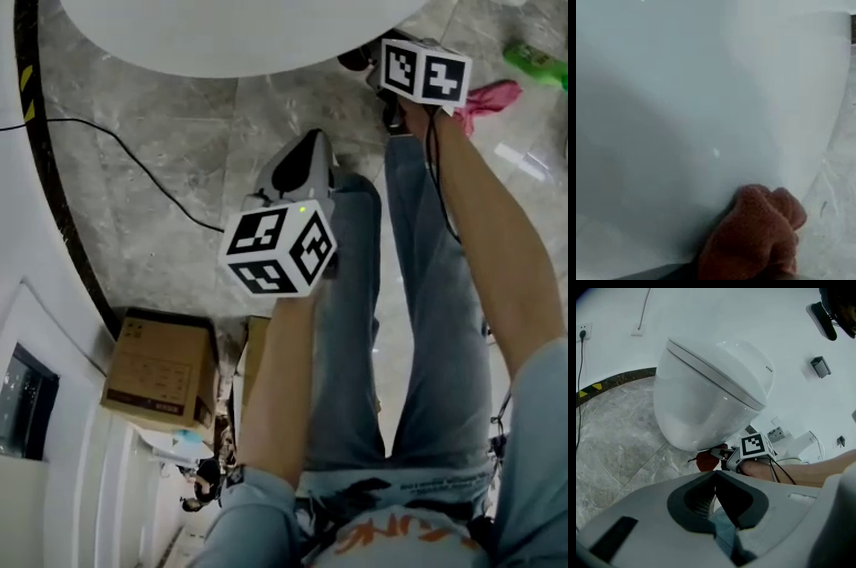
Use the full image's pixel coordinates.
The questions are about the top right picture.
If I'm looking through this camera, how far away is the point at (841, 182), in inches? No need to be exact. Approx. 10 in
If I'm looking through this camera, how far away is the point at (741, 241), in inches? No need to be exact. Approx. 3 in
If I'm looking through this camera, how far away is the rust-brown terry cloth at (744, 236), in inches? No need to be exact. Approx. 3 in
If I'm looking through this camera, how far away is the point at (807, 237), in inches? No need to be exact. Approx. 9 in
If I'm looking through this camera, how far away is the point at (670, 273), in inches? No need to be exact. Approx. 3 in
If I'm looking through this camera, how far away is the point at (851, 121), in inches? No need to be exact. Approx. 13 in
